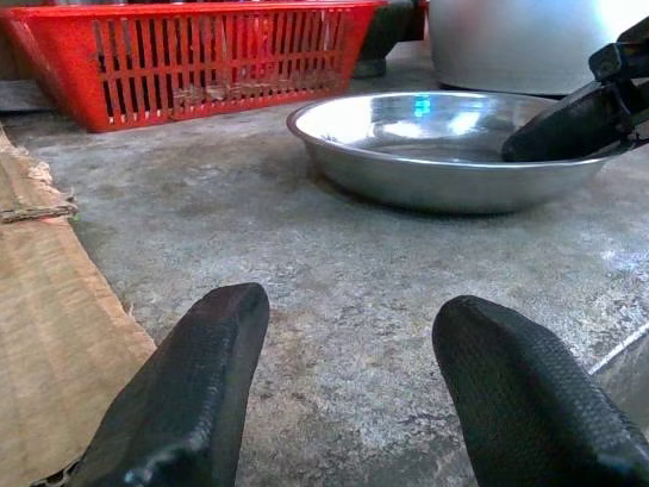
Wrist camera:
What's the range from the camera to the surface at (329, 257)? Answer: 18.4 cm from the camera.
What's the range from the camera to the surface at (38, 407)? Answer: 10.5 cm from the camera.
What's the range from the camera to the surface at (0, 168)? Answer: 25.4 cm from the camera.
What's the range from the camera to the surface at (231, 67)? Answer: 40.3 cm from the camera.
